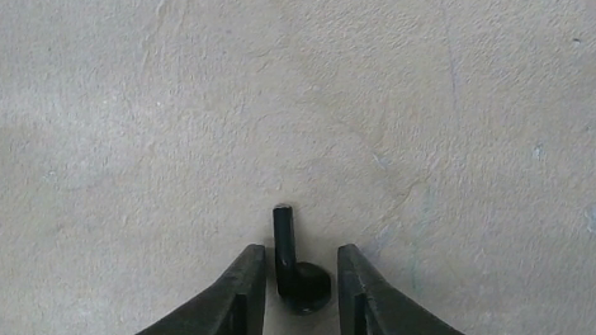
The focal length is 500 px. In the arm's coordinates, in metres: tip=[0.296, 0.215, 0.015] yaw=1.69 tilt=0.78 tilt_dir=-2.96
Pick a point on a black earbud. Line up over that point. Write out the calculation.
Black earbud: pixel (303, 282)
Going straight down, the gripper lands at: (301, 255)
Error right in the picture ≈ 0.001 m
Error up in the picture ≈ -0.007 m
Picture right, in the arm's axes = (cos(yaw), sin(yaw)) = (cos(1.69), sin(1.69)) = (-0.119, 0.993)
Picture up, in the arm's axes = (-sin(yaw), cos(yaw)) = (-0.993, -0.119)
Move = error right × picture right + error up × picture up = 0.001 × (-0.119, 0.993) + (-0.007) × (-0.993, -0.119) = (0.007, 0.002) m
Goal = tip + move = (0.296, 0.215) + (0.007, 0.002) = (0.303, 0.217) m
Distance to move = √(0.007² + 0.002²) = 0.007 m
Lined up already (within 0.02 m)? 0.007 < 0.02, so yes
